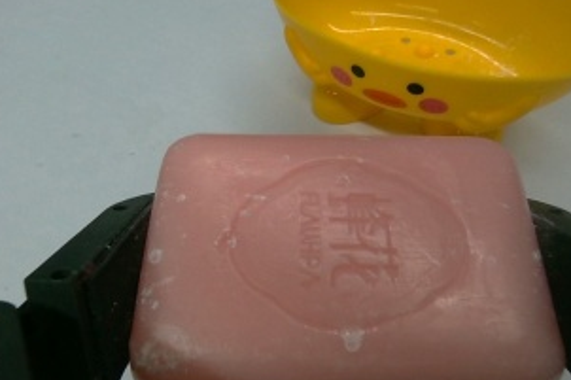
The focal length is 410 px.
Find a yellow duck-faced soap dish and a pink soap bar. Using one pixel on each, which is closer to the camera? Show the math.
Yellow duck-faced soap dish: pixel (433, 55), depth ~ 17.8 cm
Pink soap bar: pixel (343, 275), depth ~ 7.1 cm
Comparison: 7.1 < 17.8
Answer: pink soap bar
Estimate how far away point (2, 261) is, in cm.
17.9
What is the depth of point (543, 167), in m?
0.172
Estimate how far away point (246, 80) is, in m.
0.218
